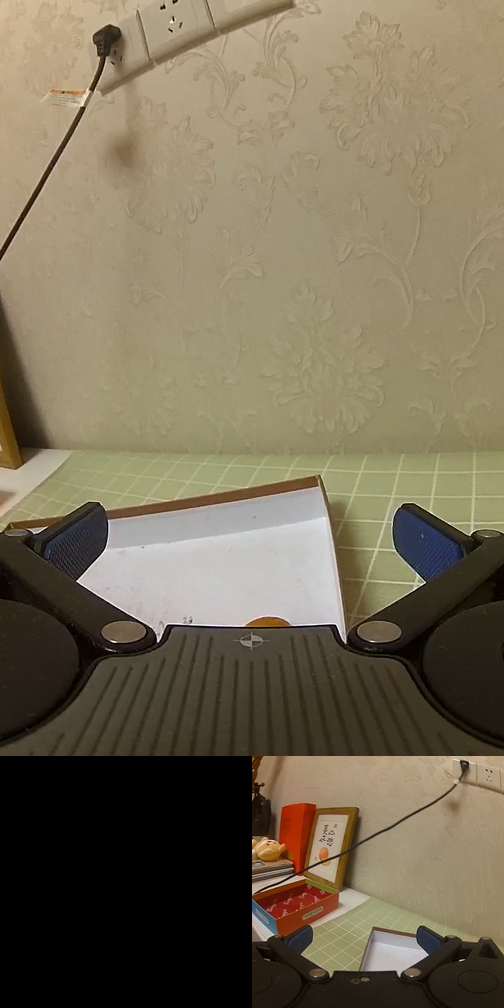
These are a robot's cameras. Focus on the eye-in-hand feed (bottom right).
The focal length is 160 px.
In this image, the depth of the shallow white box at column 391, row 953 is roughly 35.3cm.
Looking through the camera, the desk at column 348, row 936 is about 39.2cm away.
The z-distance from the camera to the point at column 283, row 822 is 74.5cm.
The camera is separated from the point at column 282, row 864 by 69.0cm.
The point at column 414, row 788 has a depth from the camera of 49.2cm.
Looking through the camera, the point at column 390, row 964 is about 32.0cm away.
